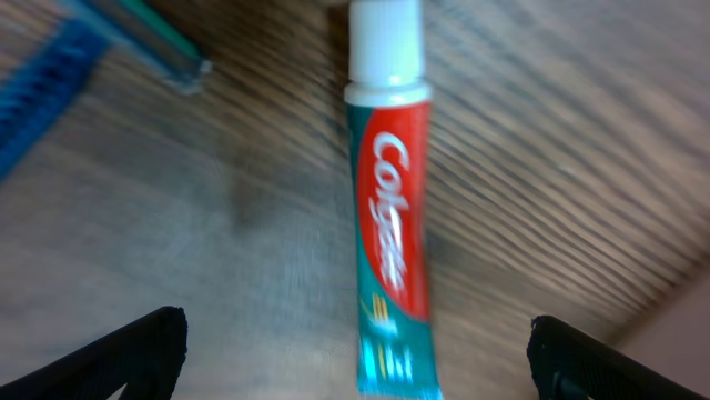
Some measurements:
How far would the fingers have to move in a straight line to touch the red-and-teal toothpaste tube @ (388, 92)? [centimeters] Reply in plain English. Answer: Right now, the red-and-teal toothpaste tube is 6.0 cm from the gripper tips.
